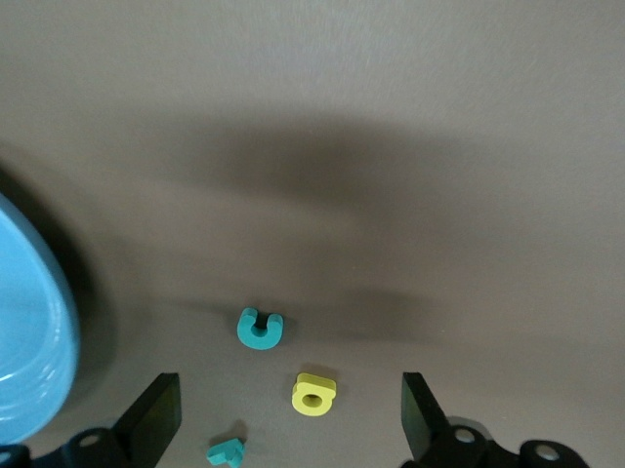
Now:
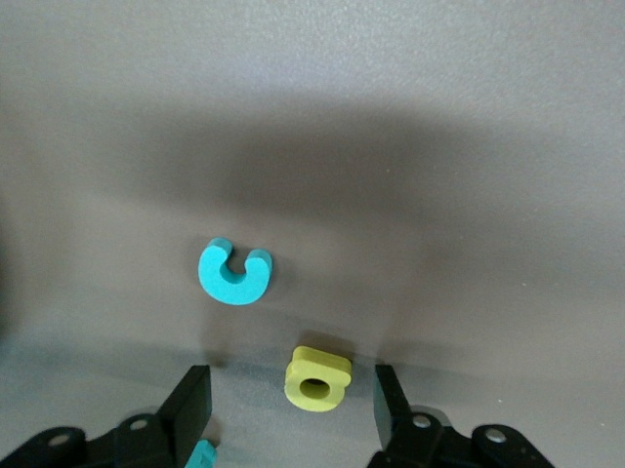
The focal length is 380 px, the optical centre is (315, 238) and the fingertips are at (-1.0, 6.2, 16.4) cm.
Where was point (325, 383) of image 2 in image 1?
[319, 397]
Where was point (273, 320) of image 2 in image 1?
[285, 357]
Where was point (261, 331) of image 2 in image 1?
[276, 364]
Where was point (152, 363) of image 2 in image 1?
[203, 386]
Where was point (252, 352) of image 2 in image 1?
[270, 377]
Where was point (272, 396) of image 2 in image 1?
[283, 406]
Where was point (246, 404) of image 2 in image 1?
[265, 412]
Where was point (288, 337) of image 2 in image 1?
[294, 367]
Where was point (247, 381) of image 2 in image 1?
[266, 397]
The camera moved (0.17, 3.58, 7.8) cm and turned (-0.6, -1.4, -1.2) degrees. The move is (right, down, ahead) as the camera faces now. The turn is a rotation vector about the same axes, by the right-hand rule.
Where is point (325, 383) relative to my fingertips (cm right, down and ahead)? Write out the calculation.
Match in image 1: (319, 397)
Lens distortion: small
With the camera's turn undone = (319, 397) rotated by (0.6, 1.4, 1.2) degrees = (325, 393)
Parallax in y = 393 - 383 = 10 px
Pixels from centre = 393 - 238 = 155 px
Depth = (focal length * move down - pixels from centre * move ahead) / parallax = (380 * 3.58 - 155 * 7.8) / 10 = (1360.4 - 1209) / 10 = 151.4 / 10 = 15.1 cm
Right of the camera = (x - centre x) * depth / focal length = (325 - 315) * 15.1 / 380 = 0.4 cm
Down from the camera = (y - centre y) * depth / focal length = (383 - 238) * 15.1 / 380 = 5.8 cm
From the fingertips = (right, down, depth) - fingertips = (0.4, 5.8, 15.1) - (-1.0, 6.2, 16.4) = (1.4, -0.4, -1.3) cm
Between the fingers? yes
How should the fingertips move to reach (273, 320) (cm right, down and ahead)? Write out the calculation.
Match in image 1: (285, 357)
Lens distortion: small
With the camera's turn undone = (285, 357) rotated by (0.6, 1.4, 1.2) degrees = (292, 352)
Parallax in y = 352 - 320 = 32 px
Pixels from centre = 352 - 238 = 114 px
Depth = (focal length * move down - pixels from centre * move ahead) / parallax = (380 * 3.58 - 114 * 7.8) / 32 = (1360.4 - 889.2) / 32 = 471.2 / 32 = 14.7 cm
Right of the camera = (x - centre x) * depth / focal length = (273 - 315) * 14.7 / 380 = -1.6 cm
Down from the camera = (y - centre y) * depth / focal length = (320 - 238) * 14.7 / 380 = 3.2 cm
From the fingertips = (right, down, depth) - fingertips = (-1.6, 3.2, 14.7) - (-1.0, 6.2, 16.4) = (-0.6, -3.0, -1.7) cm
Between the fingers? no
